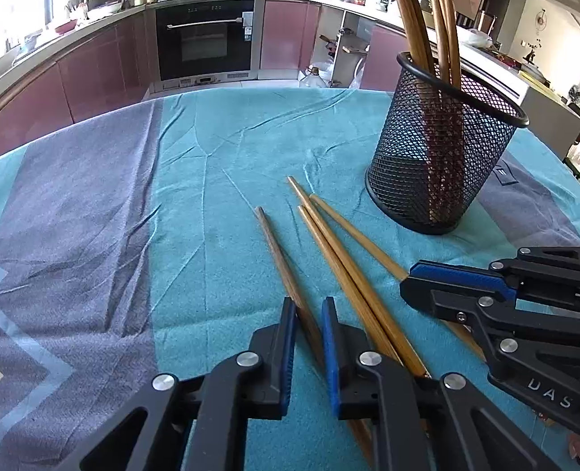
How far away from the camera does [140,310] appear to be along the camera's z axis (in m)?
0.118

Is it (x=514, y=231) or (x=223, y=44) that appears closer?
(x=514, y=231)

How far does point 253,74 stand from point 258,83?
0.134 metres

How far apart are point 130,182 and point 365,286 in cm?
16.9

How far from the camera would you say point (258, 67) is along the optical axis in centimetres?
195.1

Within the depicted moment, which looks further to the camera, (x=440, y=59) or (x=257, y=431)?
(x=440, y=59)

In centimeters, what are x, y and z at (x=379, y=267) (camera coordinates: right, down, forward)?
(5.0, 1.8, 14.7)

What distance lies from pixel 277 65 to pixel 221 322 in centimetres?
236.0

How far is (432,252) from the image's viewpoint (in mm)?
157

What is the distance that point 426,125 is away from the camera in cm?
12.3

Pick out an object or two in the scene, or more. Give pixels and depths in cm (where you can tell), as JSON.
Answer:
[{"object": "black mesh holder", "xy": [442, 158]}, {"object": "oven", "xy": [205, 37], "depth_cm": 161.9}]

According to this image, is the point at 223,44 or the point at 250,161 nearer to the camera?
the point at 250,161

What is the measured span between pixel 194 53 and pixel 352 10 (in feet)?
4.201

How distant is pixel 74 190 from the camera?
0.161 m

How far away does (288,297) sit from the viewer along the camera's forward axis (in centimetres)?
12.3

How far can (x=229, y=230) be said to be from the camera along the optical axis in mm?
154

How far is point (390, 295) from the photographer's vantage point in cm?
13.6

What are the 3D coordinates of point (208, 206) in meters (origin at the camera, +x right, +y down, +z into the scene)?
(-0.050, -0.018, 0.164)
